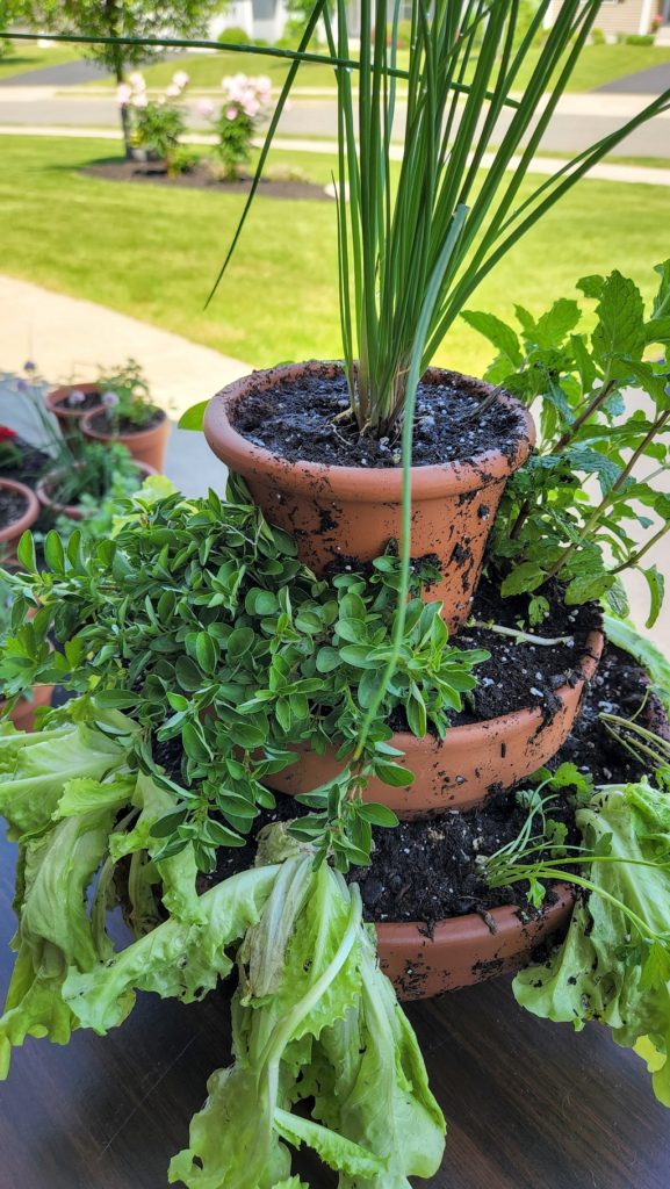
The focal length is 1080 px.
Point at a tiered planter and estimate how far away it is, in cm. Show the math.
Location: (467, 748)
Endpoints: (333, 367), (499, 972)
Apparent size = √((499 − 333)² + (972 − 367)²) = 627 px
Physical size ≈ 32.5 cm
Distance = focal length × physical size / apparent size = 1080 × 32.5 / 627 = 56.0 cm
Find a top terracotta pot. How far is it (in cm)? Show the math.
Location: (374, 492)
Endpoints: (207, 440), (490, 526)
Apparent size = √((490 − 207)² + (526 − 440)²) = 296 px
Physical size ≈ 14.9 cm
Distance = focal length × physical size / apparent size = 1080 × 14.9 / 296 = 54.4 cm
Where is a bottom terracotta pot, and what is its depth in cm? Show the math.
Location: (466, 948)
Endpoints: (382, 970), (568, 917)
Apparent size = √((568 − 382)² + (970 − 917)²) = 193 px
Physical size ≈ 10.1 cm
Distance = focal length × physical size / apparent size = 1080 × 10.1 / 193 = 56.5 cm
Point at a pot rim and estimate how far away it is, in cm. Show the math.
Location: (358, 476)
Endpoints: (203, 429), (520, 463)
Apparent size = √((520 − 203)² + (463 − 429)²) = 319 px
Physical size ≈ 15.5 cm
Distance = focal length × physical size / apparent size = 1080 × 15.5 / 319 = 52.5 cm
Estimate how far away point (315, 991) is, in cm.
49.8
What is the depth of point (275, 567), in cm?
54.6
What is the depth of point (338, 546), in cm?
54.9
